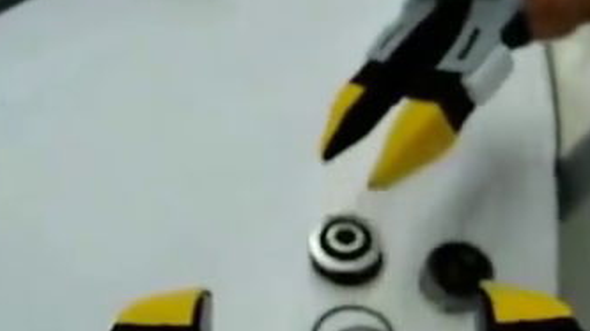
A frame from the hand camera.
the small round metal wheel at column 346, row 255 width estimate (cm) = 4.0
the small round metal wheel at column 346, row 255 camera depth (cm) = 19.9
